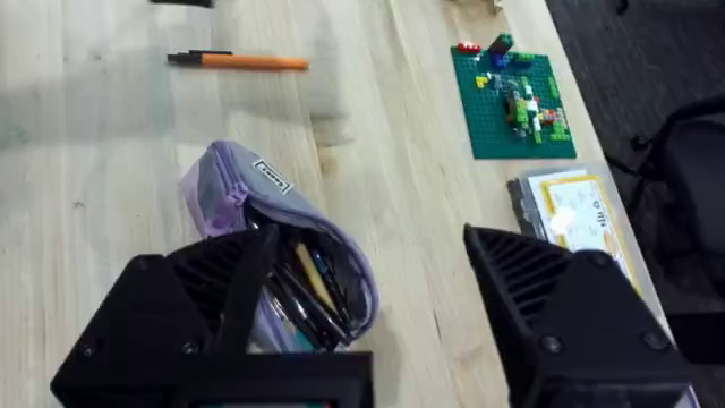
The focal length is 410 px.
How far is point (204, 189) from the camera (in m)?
0.352
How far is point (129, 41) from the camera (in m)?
0.427
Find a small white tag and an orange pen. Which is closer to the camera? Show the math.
Small white tag: pixel (263, 166), depth ≈ 36.6 cm
Orange pen: pixel (195, 58), depth ≈ 43.3 cm
Compare the depths: 36.6 < 43.3
Answer: small white tag
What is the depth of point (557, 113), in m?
0.572
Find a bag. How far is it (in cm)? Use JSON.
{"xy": [240, 194], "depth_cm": 31.2}
